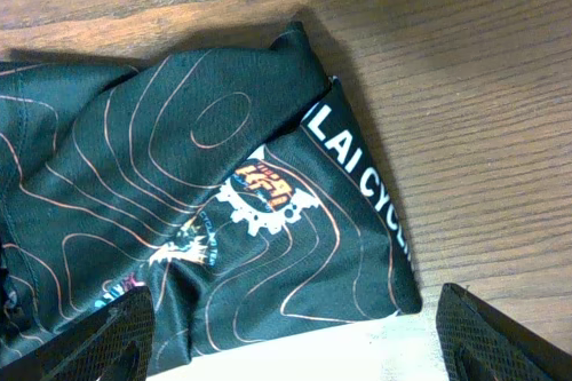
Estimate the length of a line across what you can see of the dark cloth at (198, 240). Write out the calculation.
Actual size ≈ 17.3 cm
Edge pixels: (174, 54), (213, 351)
Size in pixels = √((213 - 174)² + (351 - 54)²) = 300 px
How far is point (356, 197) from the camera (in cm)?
18.3
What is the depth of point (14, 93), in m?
0.188
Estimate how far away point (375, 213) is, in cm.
18.6
